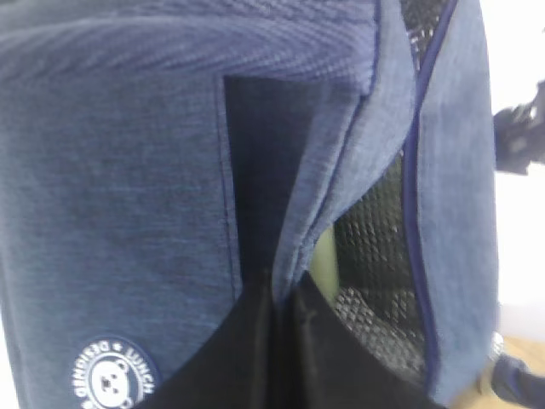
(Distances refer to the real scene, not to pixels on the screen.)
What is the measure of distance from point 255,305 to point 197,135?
0.045 m

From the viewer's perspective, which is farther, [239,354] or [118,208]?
[118,208]

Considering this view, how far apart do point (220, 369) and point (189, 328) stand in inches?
1.62

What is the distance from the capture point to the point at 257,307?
9.4 centimetres

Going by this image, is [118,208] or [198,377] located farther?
[118,208]

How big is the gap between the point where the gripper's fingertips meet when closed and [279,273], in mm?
19

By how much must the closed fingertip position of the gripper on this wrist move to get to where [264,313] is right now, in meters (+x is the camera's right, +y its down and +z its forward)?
(-0.004, -0.005, -0.028)

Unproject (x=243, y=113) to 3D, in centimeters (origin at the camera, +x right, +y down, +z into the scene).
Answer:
(-0.8, -2.0, 10.9)

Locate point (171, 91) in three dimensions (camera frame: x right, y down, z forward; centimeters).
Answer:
(-2.6, -2.5, 10.6)

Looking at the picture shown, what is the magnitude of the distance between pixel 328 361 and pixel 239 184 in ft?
0.169

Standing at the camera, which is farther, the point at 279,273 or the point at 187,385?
the point at 279,273

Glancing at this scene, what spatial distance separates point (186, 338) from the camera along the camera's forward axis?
110mm

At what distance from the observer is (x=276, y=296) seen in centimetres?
10.3

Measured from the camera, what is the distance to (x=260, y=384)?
6.7cm

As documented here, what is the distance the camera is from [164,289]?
0.110m

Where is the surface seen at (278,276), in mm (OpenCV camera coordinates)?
(1, 21, 105)

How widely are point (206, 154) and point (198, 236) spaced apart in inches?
0.84

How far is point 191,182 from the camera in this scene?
10.8 centimetres

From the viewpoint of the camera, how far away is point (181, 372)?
0.071 meters

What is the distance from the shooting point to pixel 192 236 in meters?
0.109

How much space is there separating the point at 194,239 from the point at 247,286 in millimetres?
18

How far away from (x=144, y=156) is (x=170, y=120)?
0.012 metres

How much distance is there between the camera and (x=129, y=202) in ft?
0.359
